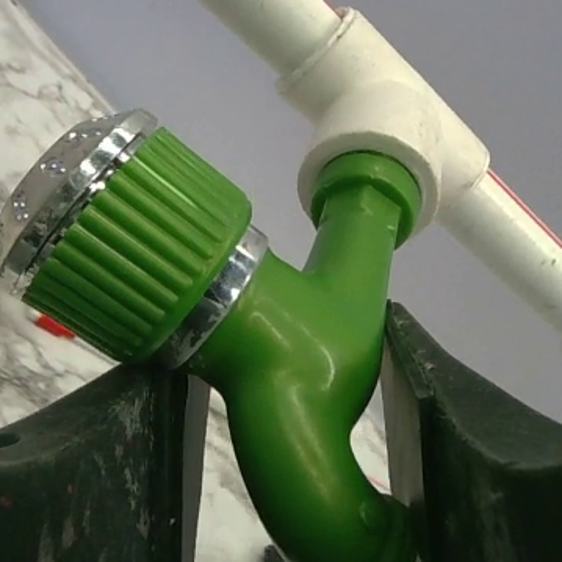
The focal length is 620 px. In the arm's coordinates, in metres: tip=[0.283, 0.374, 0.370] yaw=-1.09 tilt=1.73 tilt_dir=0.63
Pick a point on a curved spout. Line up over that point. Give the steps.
Curved spout: pixel (291, 360)
Spot straight below the gripper: (295, 321)
Error right in the image: about -0.015 m
Error up in the image: about -0.036 m
Image right, in the arm's axes = (cos(yaw), sin(yaw)) = (cos(-1.09), sin(-1.09)) = (0.462, -0.887)
Image up, in the arm's axes = (-sin(yaw), cos(yaw)) = (0.887, 0.462)
Move = error right * image right + error up * image up = -0.015 * (0.462, -0.887) + (-0.036) * (0.887, 0.462) = (-0.039, -0.003) m
Goal = tip + move = (0.283, 0.374) + (-0.039, -0.003) = (0.244, 0.371) m
Length of the move = sqrt((-0.039)^2 + (-0.003)^2) = 0.039 m
Lined up before the move (within 0.02 m)? 0.039 >= 0.02, so no
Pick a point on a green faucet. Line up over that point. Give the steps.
Green faucet: pixel (129, 240)
Spot straight below the gripper: (295, 321)
Error right in the image: about -0.050 m
Error up in the image: about -0.037 m, ignoring height (the point only appears above the landing spot because of the viewpoint)
Image right, in the arm's axes = (cos(yaw), sin(yaw)) = (cos(-1.09), sin(-1.09)) = (0.462, -0.887)
Image up, in the arm's axes = (-sin(yaw), cos(yaw)) = (0.887, 0.462)
Move = error right * image right + error up * image up = -0.050 * (0.462, -0.887) + (-0.037) * (0.887, 0.462) = (-0.056, 0.027) m
Goal = tip + move = (0.283, 0.374) + (-0.056, 0.027) = (0.227, 0.401) m
Length of the move = sqrt((-0.056)^2 + 0.027^2) = 0.062 m
Lined up before the move (within 0.02 m)? 0.062 >= 0.02, so no
